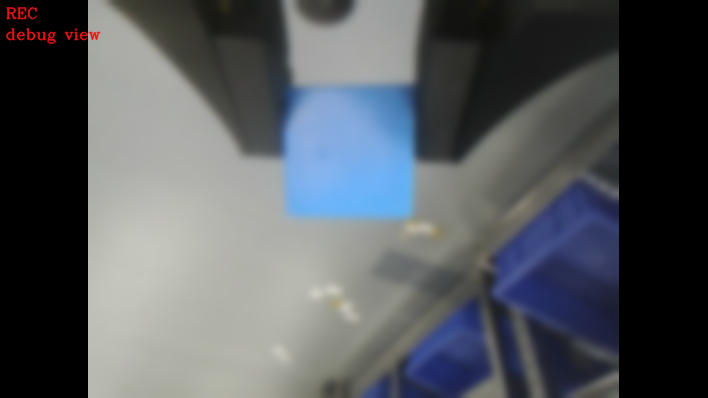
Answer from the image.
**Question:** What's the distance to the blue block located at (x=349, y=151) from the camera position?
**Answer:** 12.7 cm.

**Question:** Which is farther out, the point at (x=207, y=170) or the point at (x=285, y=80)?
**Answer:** The point at (x=207, y=170).

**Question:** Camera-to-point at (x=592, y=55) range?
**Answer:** 8.3 cm.

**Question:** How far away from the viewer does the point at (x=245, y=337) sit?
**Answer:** 212.9 cm.

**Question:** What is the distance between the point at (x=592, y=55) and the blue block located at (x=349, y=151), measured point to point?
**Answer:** 6.8 cm.

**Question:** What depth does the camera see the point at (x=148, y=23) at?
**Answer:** 7.6 cm.

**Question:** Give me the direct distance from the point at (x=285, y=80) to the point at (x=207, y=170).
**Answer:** 135.4 cm.

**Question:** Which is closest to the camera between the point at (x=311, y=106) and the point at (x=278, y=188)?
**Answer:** The point at (x=311, y=106).

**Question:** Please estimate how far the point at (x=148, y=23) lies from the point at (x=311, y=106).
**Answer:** 5.1 cm.

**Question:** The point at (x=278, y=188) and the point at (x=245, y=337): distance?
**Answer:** 105.8 cm.

